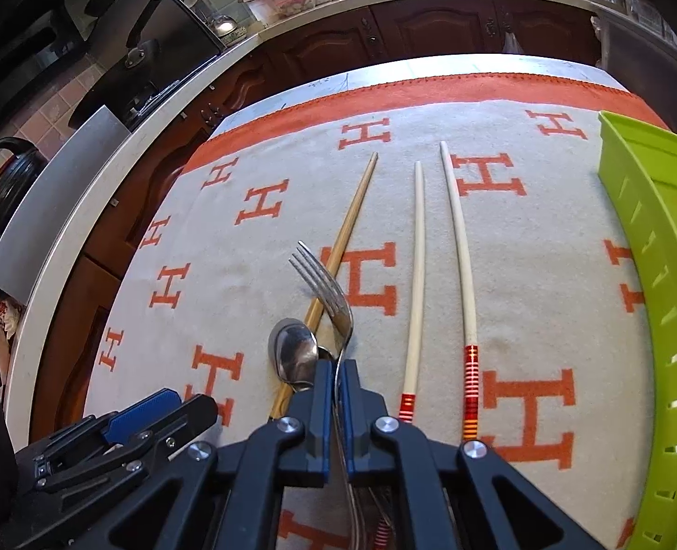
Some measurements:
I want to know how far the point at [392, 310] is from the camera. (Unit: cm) About 14.0cm from the camera.
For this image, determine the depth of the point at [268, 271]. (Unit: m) Around 0.185m.
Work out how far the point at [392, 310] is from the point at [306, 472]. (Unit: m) approx 0.093m
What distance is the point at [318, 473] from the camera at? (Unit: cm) Depth: 6.1cm.
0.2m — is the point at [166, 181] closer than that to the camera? nope
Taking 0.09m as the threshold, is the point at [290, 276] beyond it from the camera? yep
